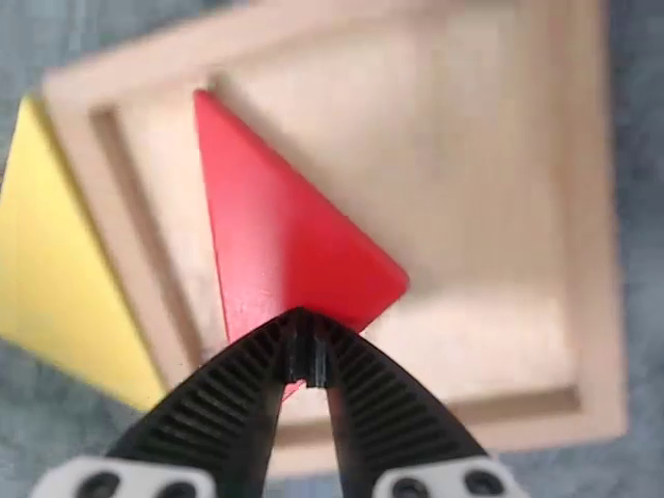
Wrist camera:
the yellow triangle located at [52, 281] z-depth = 135 mm
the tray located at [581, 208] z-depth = 113 mm
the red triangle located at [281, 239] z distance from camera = 121 mm
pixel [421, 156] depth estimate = 113 mm
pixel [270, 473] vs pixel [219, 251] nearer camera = pixel [219, 251]
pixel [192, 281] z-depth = 133 mm
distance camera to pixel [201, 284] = 133 mm
